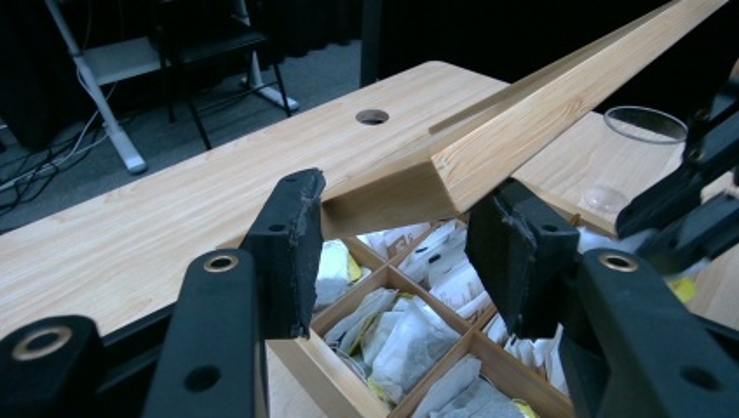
Depth to point (88, 298), please. (in cm) No need to be exact. Answer in JSON.
Answer: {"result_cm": 32}
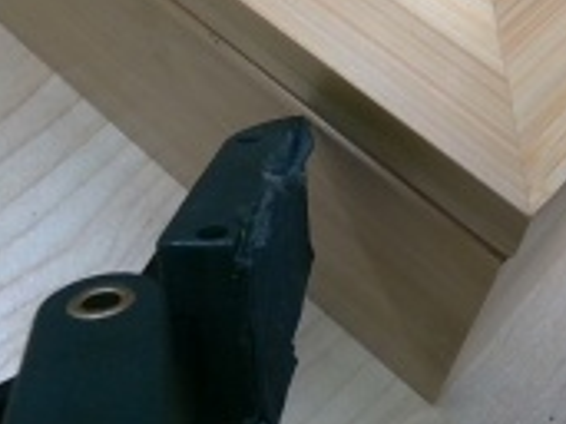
Depth to point (87, 167), please. (in cm) No need to be exact. Answer in JSON.
Answer: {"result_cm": 18}
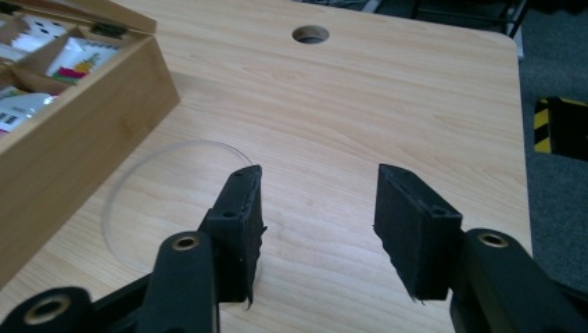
Depth to point (486, 250), please. (in cm) No need to be exact. Answer in JSON.
Answer: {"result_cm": 6}
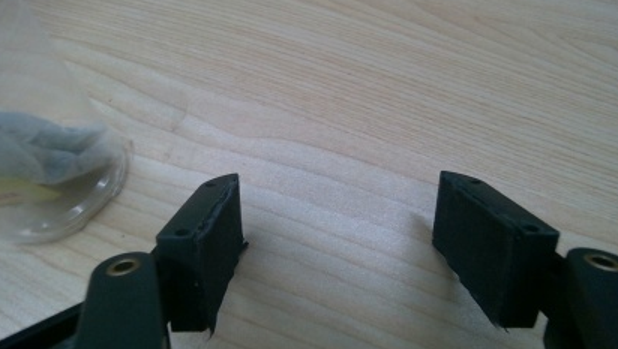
Depth to point (522, 54), please. (in cm) No need to be exact. Answer in JSON.
Answer: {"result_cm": 15}
